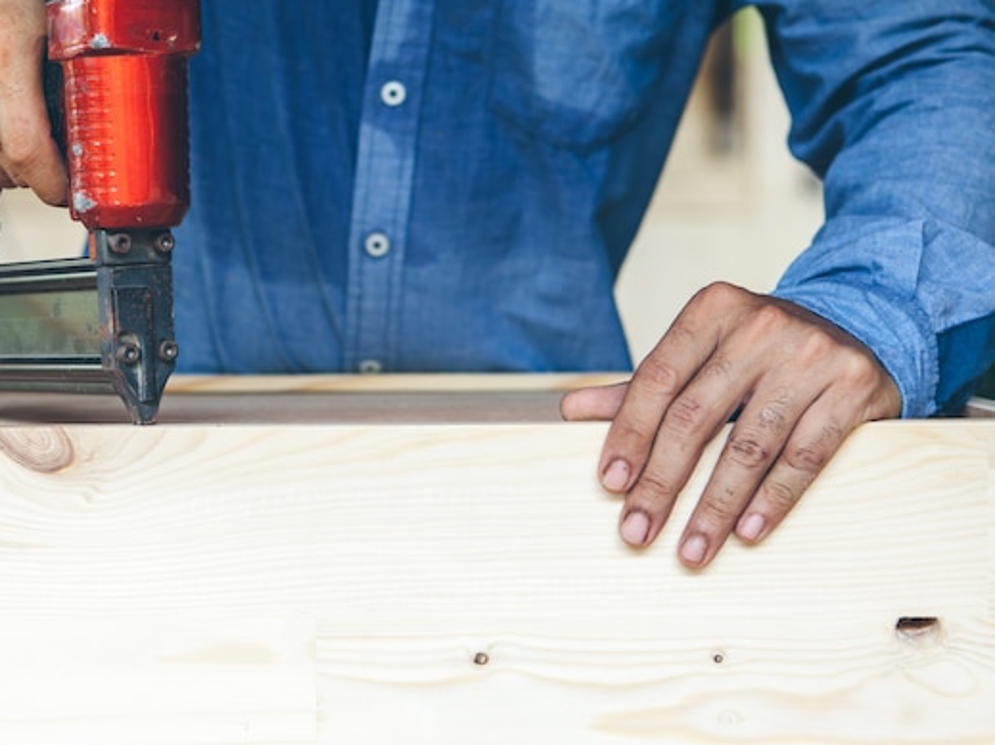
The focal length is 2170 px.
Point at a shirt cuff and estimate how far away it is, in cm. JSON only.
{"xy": [880, 334], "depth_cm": 121.0}
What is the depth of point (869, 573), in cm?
116.1
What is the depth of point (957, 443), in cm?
116.0
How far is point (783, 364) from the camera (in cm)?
115.2
